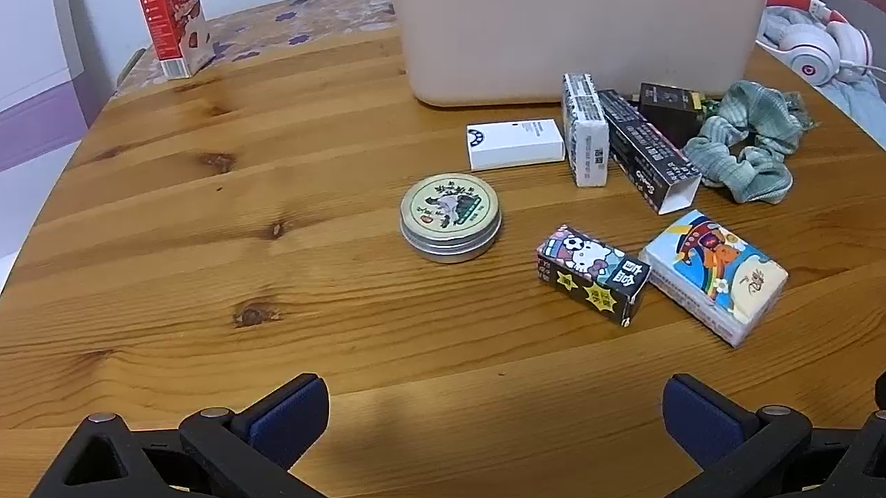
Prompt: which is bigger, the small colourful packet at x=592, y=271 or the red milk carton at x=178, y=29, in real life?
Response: the red milk carton

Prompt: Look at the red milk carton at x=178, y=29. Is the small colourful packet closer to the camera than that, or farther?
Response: closer

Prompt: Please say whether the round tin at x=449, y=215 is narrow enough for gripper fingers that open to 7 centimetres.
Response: yes

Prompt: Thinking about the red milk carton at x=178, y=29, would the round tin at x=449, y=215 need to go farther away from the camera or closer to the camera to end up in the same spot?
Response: farther

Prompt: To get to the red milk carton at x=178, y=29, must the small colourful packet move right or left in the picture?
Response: left

